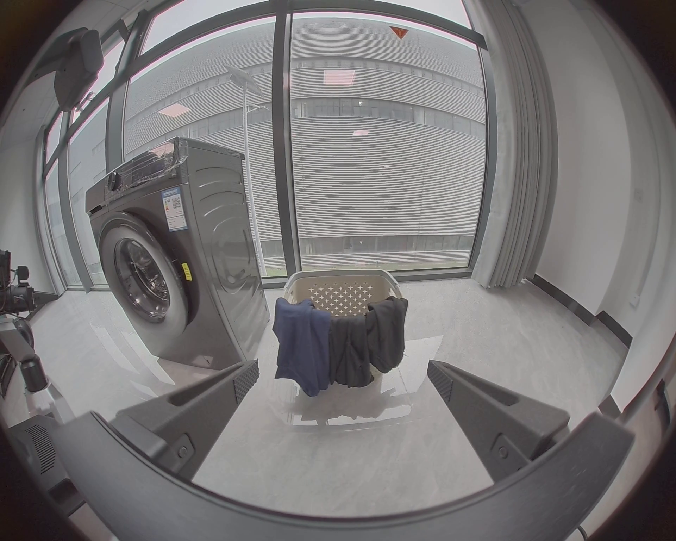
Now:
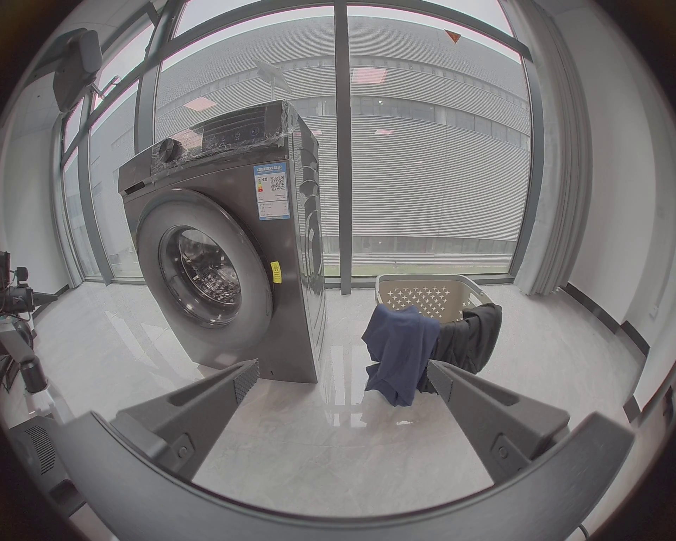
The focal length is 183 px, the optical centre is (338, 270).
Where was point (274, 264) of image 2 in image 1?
[184, 265]
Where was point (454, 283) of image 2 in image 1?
[375, 277]
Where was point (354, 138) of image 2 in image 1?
[294, 144]
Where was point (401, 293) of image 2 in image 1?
[322, 289]
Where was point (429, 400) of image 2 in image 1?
[350, 394]
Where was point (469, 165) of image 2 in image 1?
[414, 160]
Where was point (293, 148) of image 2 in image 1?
[186, 174]
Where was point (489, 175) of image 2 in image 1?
[437, 169]
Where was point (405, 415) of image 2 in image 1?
[322, 406]
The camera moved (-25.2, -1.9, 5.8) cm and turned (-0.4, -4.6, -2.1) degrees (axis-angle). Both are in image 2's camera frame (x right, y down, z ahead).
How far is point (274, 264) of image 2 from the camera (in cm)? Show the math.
Match in image 1: (184, 265)
Lens distortion: too large to triangulate
Depth by eye ≈ 39.7 cm
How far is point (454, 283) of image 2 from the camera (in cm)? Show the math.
Match in image 1: (375, 277)
Lens distortion: too large to triangulate
Depth by eye ≈ 64.6 cm
